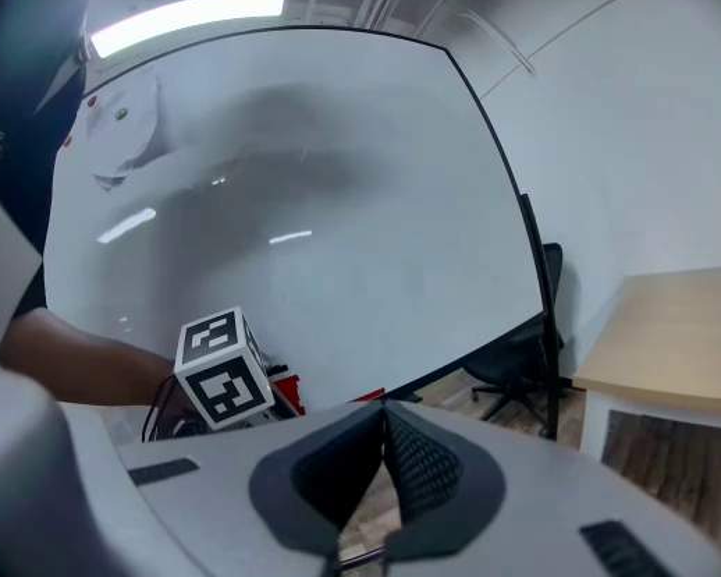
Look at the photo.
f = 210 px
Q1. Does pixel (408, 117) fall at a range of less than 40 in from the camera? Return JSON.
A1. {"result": true}

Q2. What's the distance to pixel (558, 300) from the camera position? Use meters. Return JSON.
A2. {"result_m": 0.960}

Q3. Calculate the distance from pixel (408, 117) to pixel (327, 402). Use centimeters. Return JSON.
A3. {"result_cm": 57.0}

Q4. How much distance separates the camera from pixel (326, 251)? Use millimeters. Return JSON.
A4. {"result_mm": 321}

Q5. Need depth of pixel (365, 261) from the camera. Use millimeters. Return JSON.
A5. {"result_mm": 334}

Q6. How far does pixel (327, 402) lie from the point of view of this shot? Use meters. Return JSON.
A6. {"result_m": 0.302}

